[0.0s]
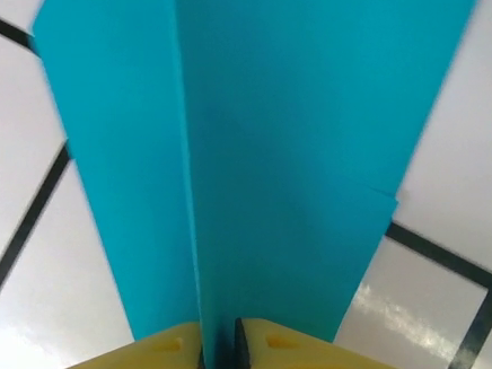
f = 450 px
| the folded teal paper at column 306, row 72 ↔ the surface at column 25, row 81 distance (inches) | 3 |
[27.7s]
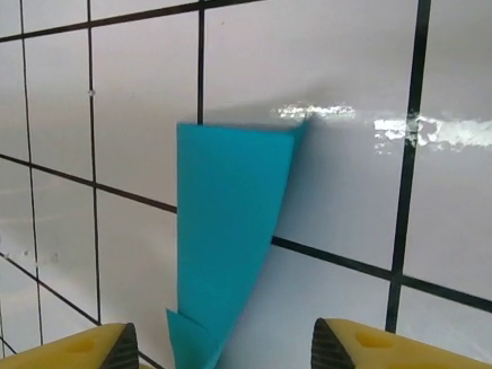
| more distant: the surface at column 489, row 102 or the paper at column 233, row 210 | paper at column 233, row 210 |
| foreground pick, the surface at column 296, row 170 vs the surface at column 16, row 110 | surface at column 296, row 170 |
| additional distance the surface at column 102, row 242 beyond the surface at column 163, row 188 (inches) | 2 |
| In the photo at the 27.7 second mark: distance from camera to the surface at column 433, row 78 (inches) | 6 |
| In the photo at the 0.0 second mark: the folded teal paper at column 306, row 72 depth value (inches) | 4 |
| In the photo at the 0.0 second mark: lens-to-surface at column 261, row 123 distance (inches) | 4 |
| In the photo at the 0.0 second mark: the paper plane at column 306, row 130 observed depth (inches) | 4 |
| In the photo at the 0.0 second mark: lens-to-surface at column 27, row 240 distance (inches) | 4 |
